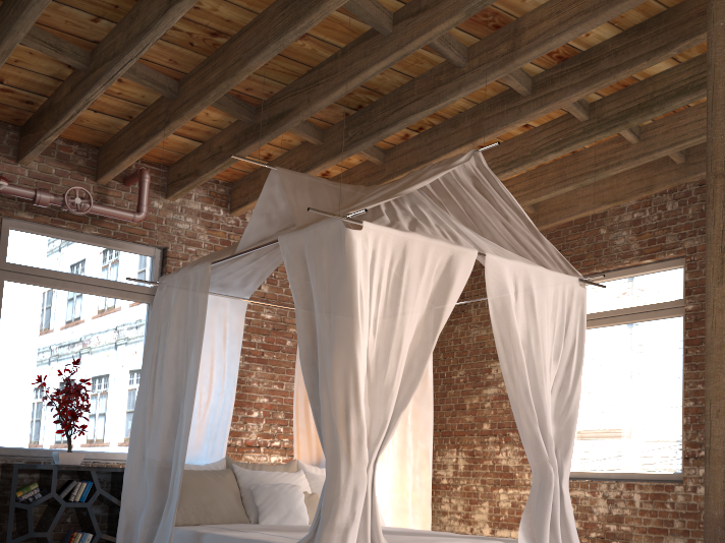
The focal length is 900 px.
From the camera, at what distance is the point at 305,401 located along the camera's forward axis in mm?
6775

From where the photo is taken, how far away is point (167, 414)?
572 cm

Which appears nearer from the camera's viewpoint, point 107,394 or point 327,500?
point 327,500

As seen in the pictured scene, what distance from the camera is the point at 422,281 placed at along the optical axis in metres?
4.67

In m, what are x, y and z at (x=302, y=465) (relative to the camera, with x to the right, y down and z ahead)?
(-0.44, 1.45, 6.65)

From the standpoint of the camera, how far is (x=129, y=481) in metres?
5.89

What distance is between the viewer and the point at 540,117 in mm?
6072

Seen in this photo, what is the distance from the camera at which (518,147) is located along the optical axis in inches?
274

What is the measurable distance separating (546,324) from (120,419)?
150 inches

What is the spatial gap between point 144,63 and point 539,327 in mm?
3115

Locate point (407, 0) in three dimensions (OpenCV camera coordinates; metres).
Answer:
(0.26, -1.53, 5.32)

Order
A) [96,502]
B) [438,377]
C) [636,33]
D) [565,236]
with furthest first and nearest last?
[438,377], [565,236], [96,502], [636,33]

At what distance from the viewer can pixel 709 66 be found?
397cm

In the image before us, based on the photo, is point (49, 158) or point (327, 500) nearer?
point (327, 500)

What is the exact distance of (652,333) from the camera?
7.18m

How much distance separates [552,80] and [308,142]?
2099 mm

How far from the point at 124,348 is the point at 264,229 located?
2.33 metres

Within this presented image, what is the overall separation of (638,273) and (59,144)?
474 centimetres

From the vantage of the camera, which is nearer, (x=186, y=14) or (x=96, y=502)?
(x=186, y=14)

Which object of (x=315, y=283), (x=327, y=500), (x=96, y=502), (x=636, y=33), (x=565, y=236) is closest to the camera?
(x=327, y=500)

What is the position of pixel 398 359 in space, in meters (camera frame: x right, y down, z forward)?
(0.18, 0.44, 4.49)

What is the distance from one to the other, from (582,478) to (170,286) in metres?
3.84

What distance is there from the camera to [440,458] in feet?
29.1
